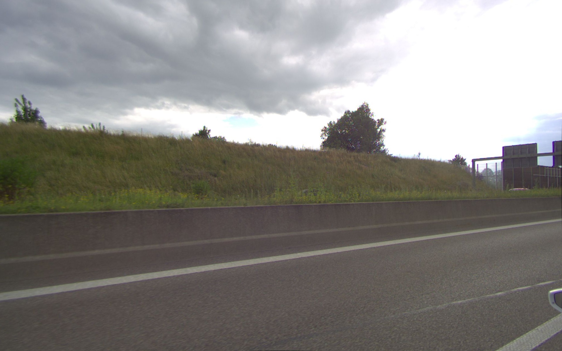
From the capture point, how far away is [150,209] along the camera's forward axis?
16.9 feet

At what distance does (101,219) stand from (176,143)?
127 ft

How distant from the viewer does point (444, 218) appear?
9.48 meters

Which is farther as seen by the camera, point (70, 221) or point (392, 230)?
point (392, 230)

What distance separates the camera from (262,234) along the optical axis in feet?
20.3

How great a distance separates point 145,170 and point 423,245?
109 ft

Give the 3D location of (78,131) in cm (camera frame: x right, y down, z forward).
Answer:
(-2579, -562, 3634)

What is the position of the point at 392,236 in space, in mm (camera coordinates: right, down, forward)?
(2863, 1490, 7543)

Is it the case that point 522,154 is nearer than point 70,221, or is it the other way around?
point 70,221

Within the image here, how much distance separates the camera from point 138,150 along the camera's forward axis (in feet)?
120

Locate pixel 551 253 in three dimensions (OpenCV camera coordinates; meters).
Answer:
(5.59, 1.52, 5.99)

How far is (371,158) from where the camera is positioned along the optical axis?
5962 centimetres

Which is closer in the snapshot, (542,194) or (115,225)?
(115,225)

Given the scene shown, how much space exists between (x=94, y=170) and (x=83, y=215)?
3111 centimetres

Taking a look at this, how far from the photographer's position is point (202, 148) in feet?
137

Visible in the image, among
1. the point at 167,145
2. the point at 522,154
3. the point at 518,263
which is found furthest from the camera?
the point at 522,154

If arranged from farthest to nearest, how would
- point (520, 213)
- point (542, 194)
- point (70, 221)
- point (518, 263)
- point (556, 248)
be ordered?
point (542, 194), point (520, 213), point (556, 248), point (518, 263), point (70, 221)

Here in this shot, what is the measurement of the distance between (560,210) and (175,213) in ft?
61.7

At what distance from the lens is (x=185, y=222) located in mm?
5423

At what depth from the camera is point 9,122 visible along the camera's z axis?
33.4m

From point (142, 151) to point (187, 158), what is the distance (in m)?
5.42

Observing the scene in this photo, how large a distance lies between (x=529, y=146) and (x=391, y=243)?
65357 mm

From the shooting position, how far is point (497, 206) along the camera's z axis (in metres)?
11.6
